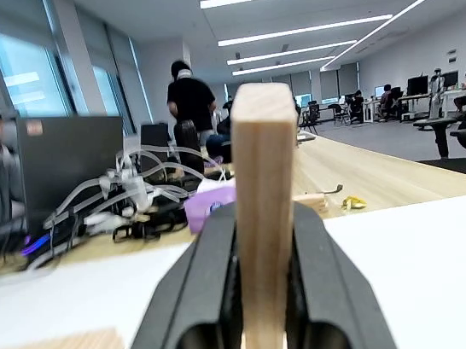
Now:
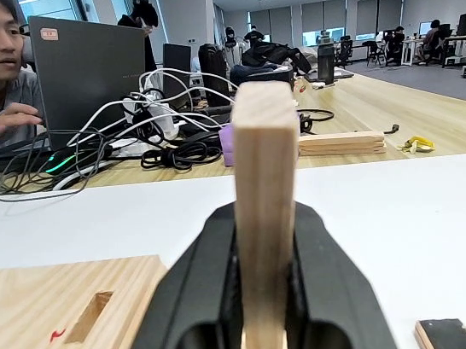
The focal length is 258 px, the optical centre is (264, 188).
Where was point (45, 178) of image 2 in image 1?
[20, 260]
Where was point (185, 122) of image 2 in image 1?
[159, 193]
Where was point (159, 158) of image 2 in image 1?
[130, 232]
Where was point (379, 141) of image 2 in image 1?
[321, 201]
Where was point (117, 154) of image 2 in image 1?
[91, 232]
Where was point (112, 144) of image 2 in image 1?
[86, 222]
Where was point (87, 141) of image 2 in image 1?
[62, 221]
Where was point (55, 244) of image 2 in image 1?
[25, 323]
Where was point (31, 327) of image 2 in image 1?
out of view
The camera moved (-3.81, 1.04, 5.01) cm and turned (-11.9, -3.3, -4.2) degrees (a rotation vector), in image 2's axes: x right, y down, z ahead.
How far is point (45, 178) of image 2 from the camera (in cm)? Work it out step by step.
Match in image 1: (20, 260)
Lens distortion: small
Without the rotation = (20, 260) rotated by (11.9, 3.3, 4.2) degrees = (50, 187)
Disparity in y = 187 − 178 = 9 px, too small to triangulate
Depth ≈ 37.6 cm
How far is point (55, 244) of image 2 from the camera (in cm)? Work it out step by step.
Match in image 1: (25, 323)
Lens distortion: small
Without the rotation = (25, 323) rotated by (11.9, 3.3, 4.2) degrees = (60, 241)
Disparity in x = 60 − 55 = 5 px, too small to triangulate
Depth ≈ 23.2 cm
